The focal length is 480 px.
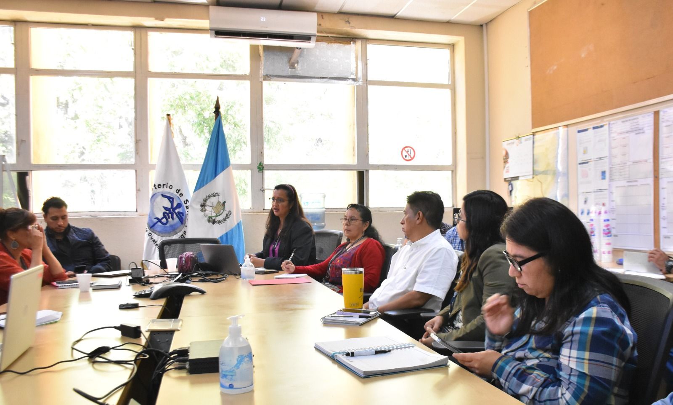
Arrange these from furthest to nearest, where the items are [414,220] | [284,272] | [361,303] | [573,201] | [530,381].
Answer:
[573,201] → [284,272] → [414,220] → [361,303] → [530,381]

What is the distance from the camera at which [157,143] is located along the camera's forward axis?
5.06 metres

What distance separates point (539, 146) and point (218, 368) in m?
4.11

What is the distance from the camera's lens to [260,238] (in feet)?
16.6

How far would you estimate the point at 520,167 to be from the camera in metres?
4.78

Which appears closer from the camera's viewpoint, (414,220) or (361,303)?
(361,303)

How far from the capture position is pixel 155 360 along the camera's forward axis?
1326mm

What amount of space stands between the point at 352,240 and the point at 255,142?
2178 mm

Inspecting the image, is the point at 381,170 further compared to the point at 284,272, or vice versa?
the point at 381,170

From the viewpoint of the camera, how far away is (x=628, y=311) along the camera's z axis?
121 cm

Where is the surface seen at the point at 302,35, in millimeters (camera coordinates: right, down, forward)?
(-346, -1687, 4863)

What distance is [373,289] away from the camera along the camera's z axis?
2977 millimetres

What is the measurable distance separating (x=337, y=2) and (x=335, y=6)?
0.09 m

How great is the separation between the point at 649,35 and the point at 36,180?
5491 mm

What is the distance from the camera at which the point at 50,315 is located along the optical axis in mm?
1781

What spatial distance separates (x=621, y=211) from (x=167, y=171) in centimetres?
401

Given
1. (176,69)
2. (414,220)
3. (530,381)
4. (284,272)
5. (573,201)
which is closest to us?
(530,381)

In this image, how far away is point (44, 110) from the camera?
4.83m

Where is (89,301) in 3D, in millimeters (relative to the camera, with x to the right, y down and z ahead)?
(-1127, 453, 2199)

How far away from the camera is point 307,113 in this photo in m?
5.33

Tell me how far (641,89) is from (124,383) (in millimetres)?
3827

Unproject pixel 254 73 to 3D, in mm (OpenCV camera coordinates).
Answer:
(-874, -1375, 5145)

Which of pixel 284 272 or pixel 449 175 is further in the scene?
pixel 449 175
